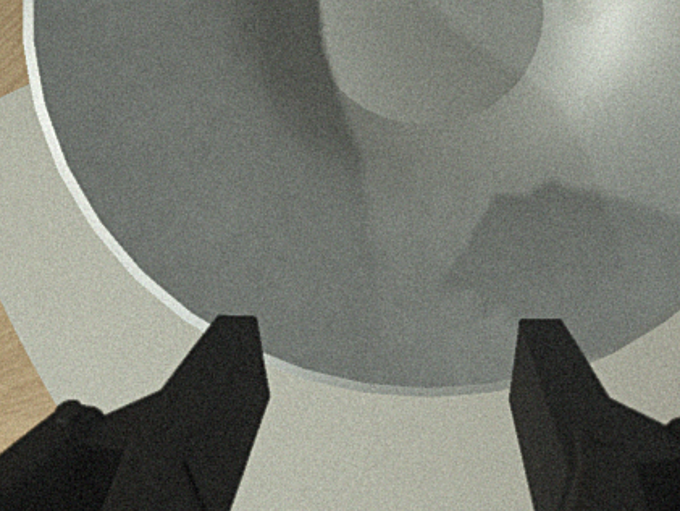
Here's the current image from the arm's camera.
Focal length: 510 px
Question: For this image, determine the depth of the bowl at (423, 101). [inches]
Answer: About 5.8in.

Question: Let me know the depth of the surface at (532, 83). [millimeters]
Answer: About 141mm.

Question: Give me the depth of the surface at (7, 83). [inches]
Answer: About 6.4in.

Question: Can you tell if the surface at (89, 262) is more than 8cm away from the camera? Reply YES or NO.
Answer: YES.

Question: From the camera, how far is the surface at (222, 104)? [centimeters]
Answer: About 14.0cm.

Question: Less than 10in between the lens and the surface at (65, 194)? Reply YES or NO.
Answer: YES.

